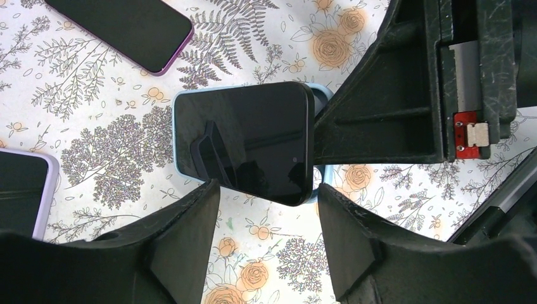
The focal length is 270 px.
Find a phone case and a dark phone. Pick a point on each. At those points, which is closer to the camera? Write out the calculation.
Phone case: pixel (40, 227), depth ≈ 25.9 cm
Dark phone: pixel (259, 114), depth ≈ 16.0 cm
Comparison: 16.0 < 25.9
Answer: dark phone
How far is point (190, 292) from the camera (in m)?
0.100
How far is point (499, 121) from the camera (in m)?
0.105
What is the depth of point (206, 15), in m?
0.294
